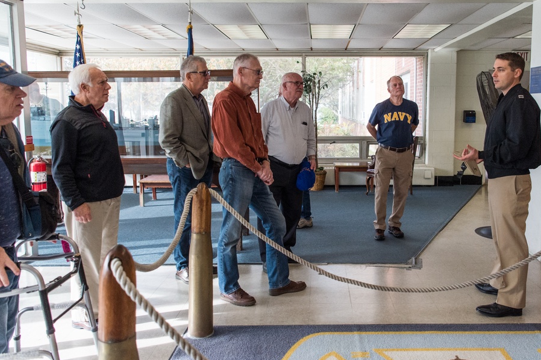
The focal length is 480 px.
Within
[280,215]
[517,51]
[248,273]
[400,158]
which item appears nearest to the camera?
[280,215]

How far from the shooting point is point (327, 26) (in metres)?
7.42

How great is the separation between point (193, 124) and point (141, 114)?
2.74 metres

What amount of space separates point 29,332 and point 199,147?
1.75 m

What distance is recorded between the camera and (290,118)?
4.21 metres

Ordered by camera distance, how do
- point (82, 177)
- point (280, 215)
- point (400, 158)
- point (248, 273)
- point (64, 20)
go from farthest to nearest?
1. point (64, 20)
2. point (400, 158)
3. point (248, 273)
4. point (280, 215)
5. point (82, 177)

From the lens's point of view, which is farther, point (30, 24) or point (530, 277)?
point (30, 24)

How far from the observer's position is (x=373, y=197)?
867cm

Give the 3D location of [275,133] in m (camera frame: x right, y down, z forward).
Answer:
(0.04, -0.41, 4.21)

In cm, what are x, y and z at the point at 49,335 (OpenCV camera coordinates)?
(-89, 63, 194)

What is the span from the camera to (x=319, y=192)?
9.10 metres

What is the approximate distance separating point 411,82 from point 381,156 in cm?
520

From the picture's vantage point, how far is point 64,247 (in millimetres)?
4075

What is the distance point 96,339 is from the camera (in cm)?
257

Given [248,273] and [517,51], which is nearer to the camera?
[248,273]

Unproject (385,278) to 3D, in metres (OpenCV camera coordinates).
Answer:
(0.96, 0.82, 4.04)

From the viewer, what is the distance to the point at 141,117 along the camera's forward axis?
20.7 ft

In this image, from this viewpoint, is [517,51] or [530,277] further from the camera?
[517,51]

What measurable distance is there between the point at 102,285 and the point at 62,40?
822 cm

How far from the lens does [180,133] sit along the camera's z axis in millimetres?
3771

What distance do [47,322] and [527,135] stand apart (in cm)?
289

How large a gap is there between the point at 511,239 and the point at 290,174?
1768 mm

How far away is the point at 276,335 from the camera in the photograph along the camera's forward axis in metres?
2.97
